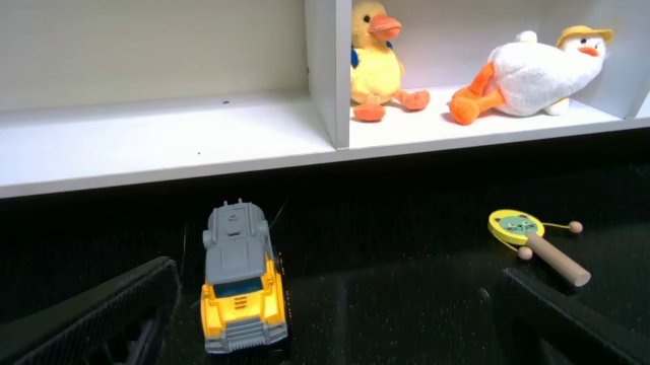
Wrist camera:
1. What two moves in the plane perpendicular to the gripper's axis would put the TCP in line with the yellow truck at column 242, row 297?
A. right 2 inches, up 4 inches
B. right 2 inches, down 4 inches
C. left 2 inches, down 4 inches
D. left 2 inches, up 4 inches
C
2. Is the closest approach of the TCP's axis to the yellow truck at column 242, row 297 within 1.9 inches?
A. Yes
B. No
B
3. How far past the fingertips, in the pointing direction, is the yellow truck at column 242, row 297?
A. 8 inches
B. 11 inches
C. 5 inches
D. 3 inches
D
